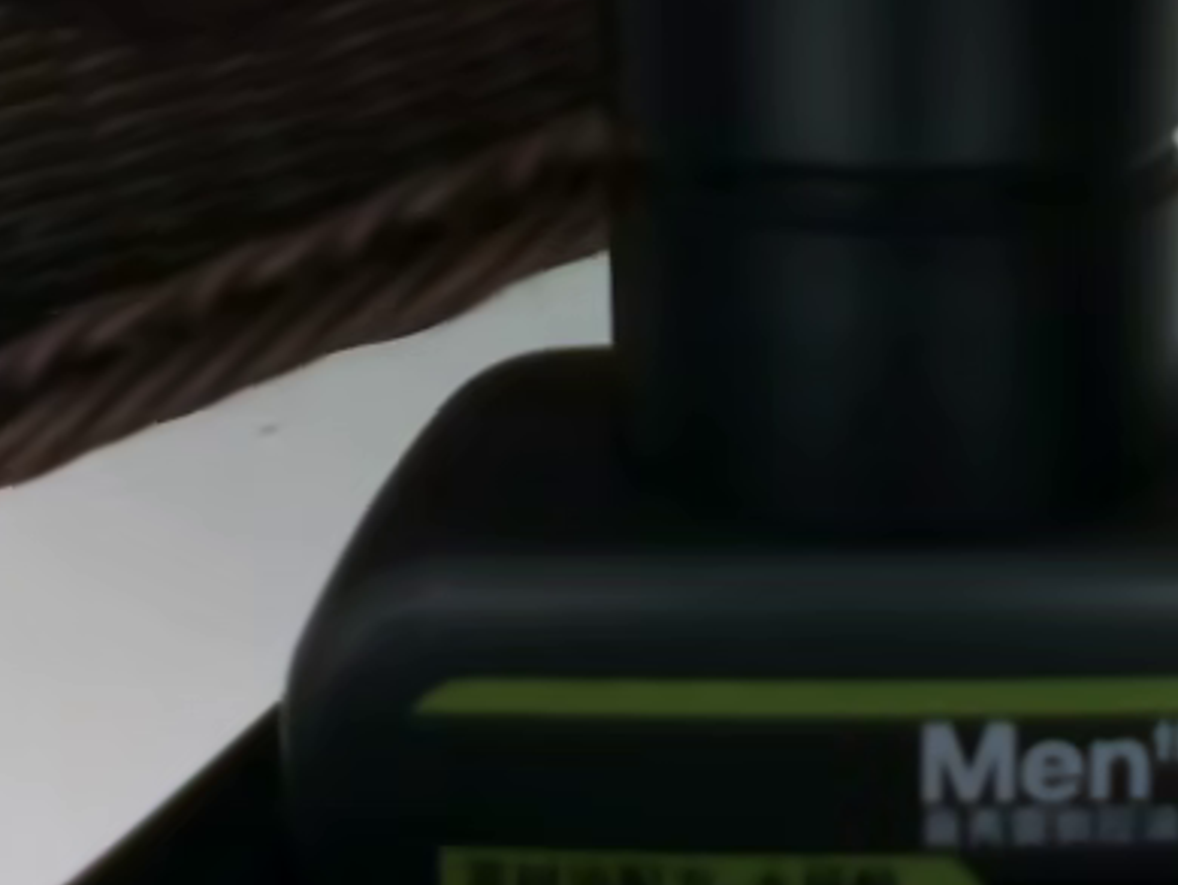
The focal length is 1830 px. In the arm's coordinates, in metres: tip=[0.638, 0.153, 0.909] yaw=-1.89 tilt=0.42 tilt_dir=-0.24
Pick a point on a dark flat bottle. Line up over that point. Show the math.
Dark flat bottle: at (910, 569)
Where the gripper would land: (900, 725)
Gap right in the image ≈ 0.000 m
Gap up in the image ≈ 0.015 m
Image right, in the arm's axes = (cos(yaw), sin(yaw)) = (cos(-1.89), sin(-1.89)) = (-0.314, -0.949)
Image up, in the arm's axes = (-sin(yaw), cos(yaw)) = (0.949, -0.314)
Move = gap right · image right + gap up · image up = 0.000 · (-0.314, -0.949) + 0.015 · (0.949, -0.314) = (0.014, -0.005) m
Target = tip + move = (0.638, 0.153) + (0.014, -0.005) = (0.652, 0.148) m
Length of the move = √(0.014² + (-0.005)²) = 0.015 m
Lined up before the move (within 0.02 m)? 0.015 < 0.02, so yes
